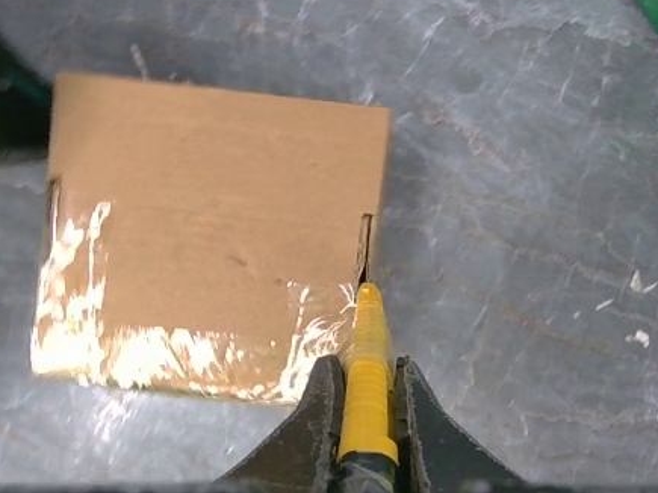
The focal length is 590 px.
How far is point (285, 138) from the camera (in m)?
0.19
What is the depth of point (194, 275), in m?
0.20
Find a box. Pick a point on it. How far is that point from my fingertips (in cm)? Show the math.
Where the fingertips would meet: at (371, 374), depth ~ 14.9 cm
Box: at (209, 229), depth ~ 19.5 cm
Forward = object depth - fingertip depth = 19.5 - 14.9 = 4.6 cm
Right of the fingertips ~ -5.4 cm
Down from the fingertips ~ -4.2 cm
Distance = sqrt(forward**2 + right**2 + down**2) = sqrt(4.6**2 + (-5.4)**2 + (-4.2)**2) = 8.2 cm
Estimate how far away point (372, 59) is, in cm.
25.3
